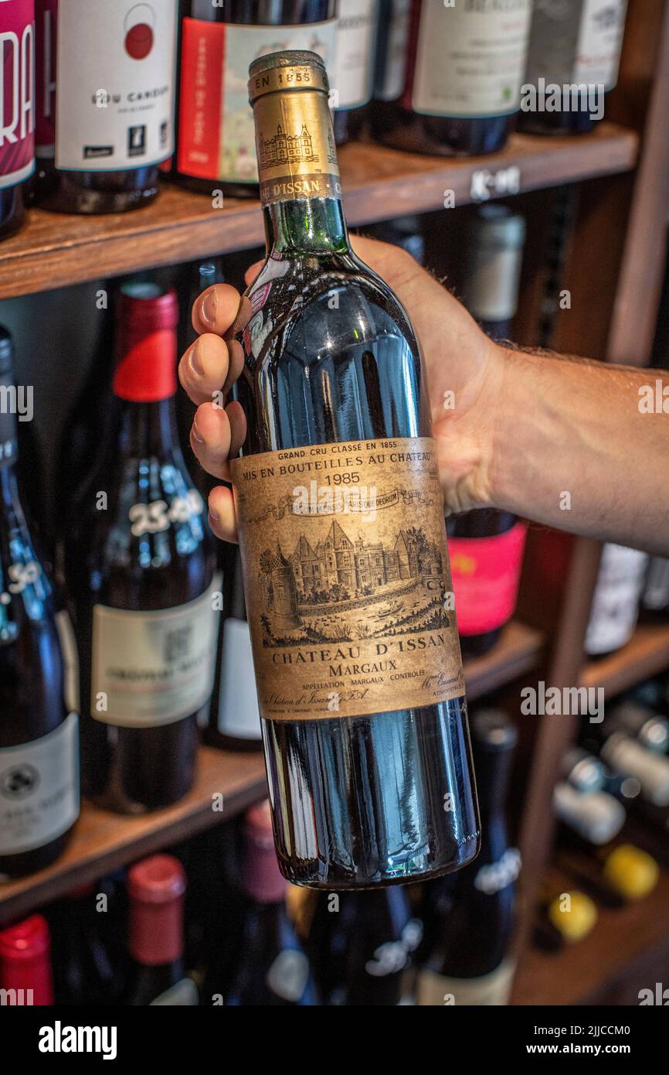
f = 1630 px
Along the camera's viewing axis, the wine bottle located at (x=341, y=537) is 584 millimetres out.
From the camera's viewpoint, the closer of the wine bottle label located at (x=348, y=579) and the red wax seal top located at (x=146, y=343) is the wine bottle label.
Measured from the camera, point (x=276, y=304) is 619 millimetres away.
